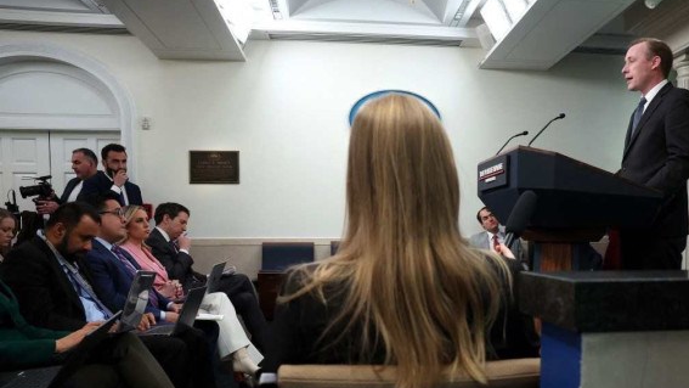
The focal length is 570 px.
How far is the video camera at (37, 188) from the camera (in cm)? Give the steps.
Edges: (19, 190), (52, 186)
Actual size: about 21.8 cm
Apparent size = sqrt((52 - 19)^2 + (190 - 186)^2) = 33 px
Depth = focal length * actual size / apparent size = 570 * 21.8 / 33 = 376.5 cm
